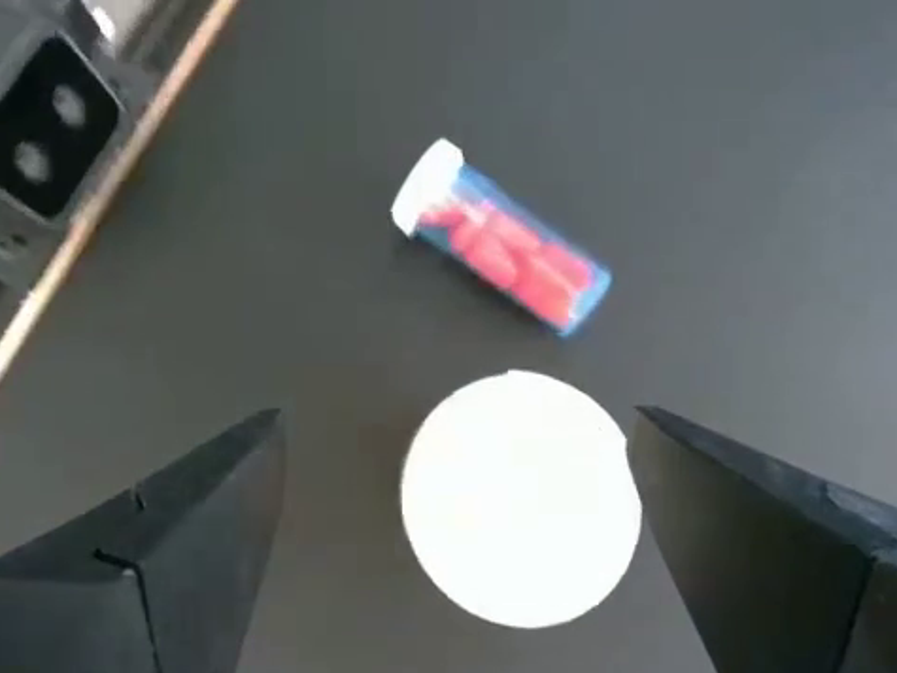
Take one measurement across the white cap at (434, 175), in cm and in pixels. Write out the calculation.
Real size ≈ 2.8 cm
Edge pixels: (397, 225), (456, 147)
Size in pixels = √((456 − 397)² + (225 − 147)²) = 98 px
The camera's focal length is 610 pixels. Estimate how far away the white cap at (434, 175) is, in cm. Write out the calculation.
Depth = focal length × real size / size in pixels = 610 × 2.8 / 98 = 17.4 cm
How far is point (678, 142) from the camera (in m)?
0.209
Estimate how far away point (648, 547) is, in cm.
18.0
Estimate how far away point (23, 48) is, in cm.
14.8
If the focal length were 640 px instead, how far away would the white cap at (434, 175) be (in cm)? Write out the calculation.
Depth = focal length × real size / size in pixels = 640 × 2.8 / 98 = 18.3 cm
